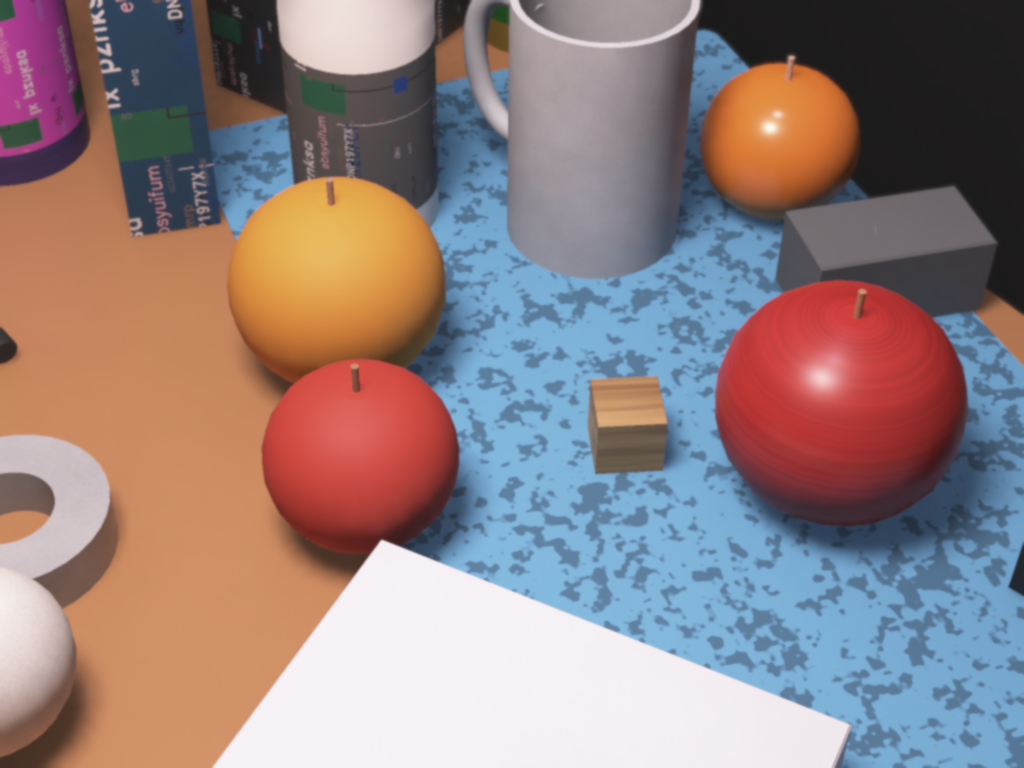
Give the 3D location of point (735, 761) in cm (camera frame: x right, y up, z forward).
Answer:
(6.2, -10.5, 46.2)

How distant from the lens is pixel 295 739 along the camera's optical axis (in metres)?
0.47

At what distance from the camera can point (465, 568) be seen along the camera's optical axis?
546mm

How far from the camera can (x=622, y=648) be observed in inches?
19.31

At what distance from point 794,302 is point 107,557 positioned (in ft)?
0.79

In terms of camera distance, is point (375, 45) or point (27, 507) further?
point (375, 45)

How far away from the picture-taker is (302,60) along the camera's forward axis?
61.3 cm

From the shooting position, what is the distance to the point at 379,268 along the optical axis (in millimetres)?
562

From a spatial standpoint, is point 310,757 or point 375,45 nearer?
point 310,757

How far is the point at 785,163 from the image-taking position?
0.65 metres

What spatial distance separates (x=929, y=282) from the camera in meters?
0.63

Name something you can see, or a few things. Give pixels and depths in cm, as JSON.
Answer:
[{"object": "block", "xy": [893, 248], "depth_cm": 61.7}, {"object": "cube", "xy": [627, 425], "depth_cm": 56.3}]

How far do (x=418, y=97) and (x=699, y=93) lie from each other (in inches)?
6.89

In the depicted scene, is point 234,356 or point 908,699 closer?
point 908,699

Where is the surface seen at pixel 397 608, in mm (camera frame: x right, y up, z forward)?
(-35, -68, 500)

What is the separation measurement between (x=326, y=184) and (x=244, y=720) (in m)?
0.18

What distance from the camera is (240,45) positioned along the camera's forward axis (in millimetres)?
728

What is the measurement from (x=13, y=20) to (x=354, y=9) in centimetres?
15.0
